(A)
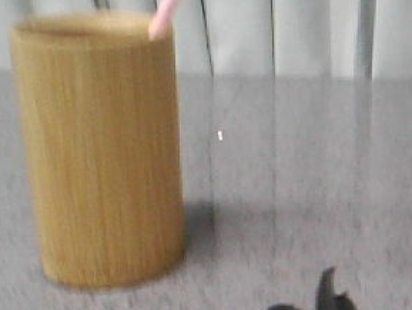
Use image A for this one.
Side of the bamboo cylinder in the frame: left.
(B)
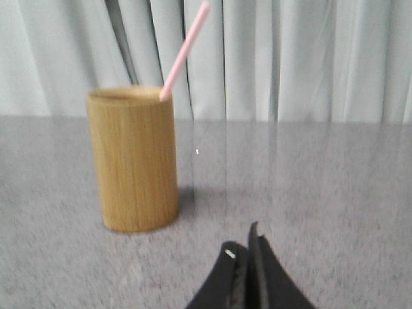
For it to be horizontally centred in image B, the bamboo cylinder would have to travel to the right.
